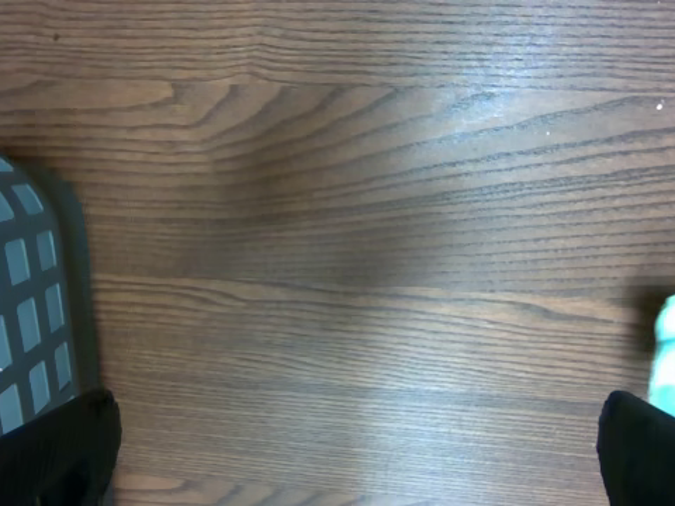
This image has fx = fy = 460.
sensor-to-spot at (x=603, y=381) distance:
290 mm
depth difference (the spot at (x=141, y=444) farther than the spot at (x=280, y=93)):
77 mm
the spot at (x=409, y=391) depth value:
307 mm
